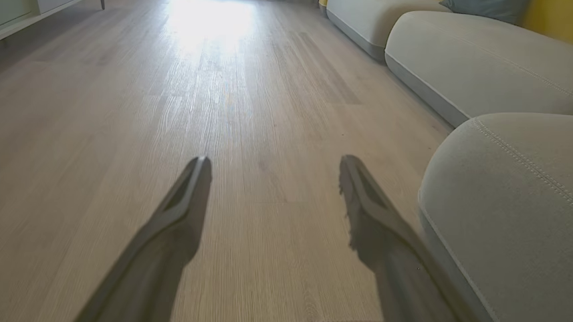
Operator: Which is farther away in this picture, the long yellow-backed sofa @ (501, 57) or the surface at (529, 6)? Format: JSON
Robot: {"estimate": "surface at (529, 6)"}
Operator: Which is farther away in this picture, the surface at (562, 4) or the surface at (149, 33)? Format: JSON
Robot: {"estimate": "surface at (149, 33)"}
Operator: Between the surface at (186, 299) and the long yellow-backed sofa @ (501, 57), what's the distance? Answer in cm. Format: JSON
Robot: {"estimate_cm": 113}
Operator: Can you estimate how far the surface at (562, 4) is from the surface at (529, 6)? Answer in cm. Format: JSON
Robot: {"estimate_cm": 16}
Operator: How far away does the surface at (419, 43) sit from the point where this was shot? Answer in cm. Format: JSON
Robot: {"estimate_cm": 143}
Operator: Find the distance between the surface at (20, 59) and the camera. Answer in cm. Format: JSON
Robot: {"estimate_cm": 137}
